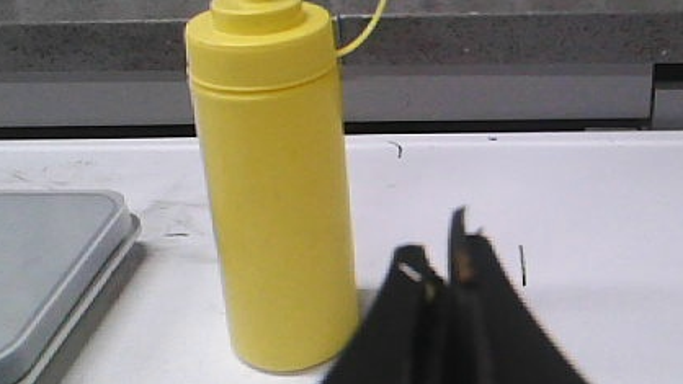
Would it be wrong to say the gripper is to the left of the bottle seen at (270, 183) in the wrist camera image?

yes

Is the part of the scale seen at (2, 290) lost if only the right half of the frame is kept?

yes

